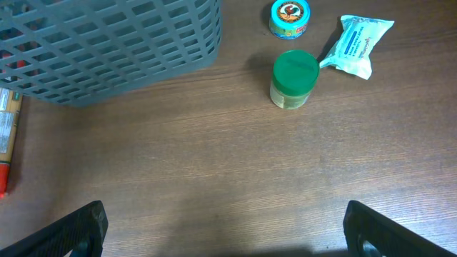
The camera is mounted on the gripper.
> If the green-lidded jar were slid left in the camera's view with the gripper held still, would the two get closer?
Yes
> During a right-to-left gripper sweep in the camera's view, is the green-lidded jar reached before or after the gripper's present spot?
Before
